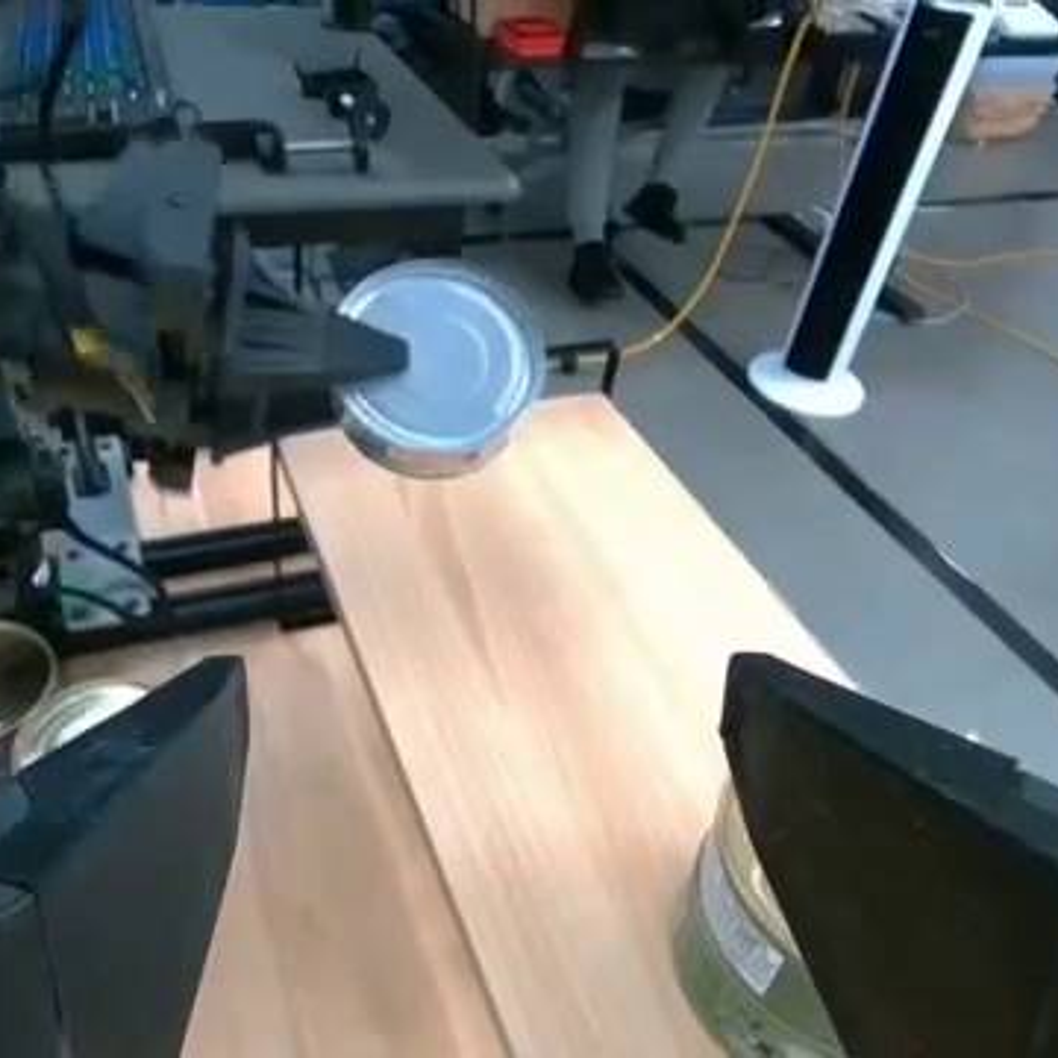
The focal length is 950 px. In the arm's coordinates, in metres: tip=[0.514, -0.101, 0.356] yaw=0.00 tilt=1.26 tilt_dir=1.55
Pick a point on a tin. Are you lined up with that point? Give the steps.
Tin: pixel (427, 421)
Going straight down, the gripper lands: below the picture
Error right in the picture ~ 0.003 m
Error up in the picture ~ 0.246 m
Picture right, in the arm's axes = (cos(yaw), sin(yaw)) = (cos(0.00), sin(0.00)) = (1.000, 0.000)
Picture up, in the arm's axes = (-sin(yaw), cos(yaw)) = (0.000, 1.000)
Move = error right * picture right + error up * picture up = 0.003 * (1.000, 0.000) + 0.246 * (0.000, 1.000) = (0.003, 0.246) m
New position = tip + move = (0.514, -0.101) + (0.003, 0.246) = (0.517, 0.145) m
Length of the move = sqrt(0.003**2 + 0.246**2) = 0.246 m
Lined up (within 0.02 m)? 0.246 >= 0.02, so no
